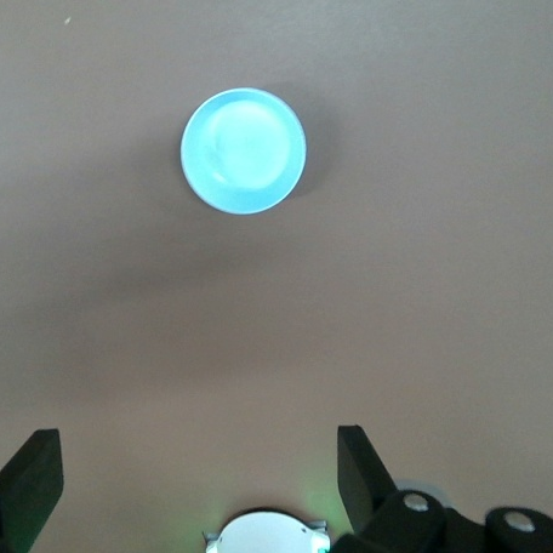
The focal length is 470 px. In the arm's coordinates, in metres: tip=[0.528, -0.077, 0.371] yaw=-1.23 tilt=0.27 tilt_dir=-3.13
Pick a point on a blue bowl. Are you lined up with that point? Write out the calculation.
Blue bowl: pixel (243, 140)
Spot straight below the gripper: (247, 196)
Gap right in the image ≈ -0.005 m
Gap up in the image ≈ 0.058 m
Image right, in the arm's axes = (cos(yaw), sin(yaw)) = (cos(-1.23), sin(-1.23)) = (0.334, -0.942)
Image up, in the arm's axes = (-sin(yaw), cos(yaw)) = (0.942, 0.334)
Move = gap right * image right + gap up * image up = -0.005 * (0.334, -0.942) + 0.058 * (0.942, 0.334) = (0.053, 0.024) m
Target = tip + move = (0.528, -0.077) + (0.053, 0.024) = (0.581, -0.053) m
Length of the move = sqrt(0.053^2 + 0.024^2) = 0.058 m
Lined up (within 0.02 m)? 0.058 >= 0.02, so no
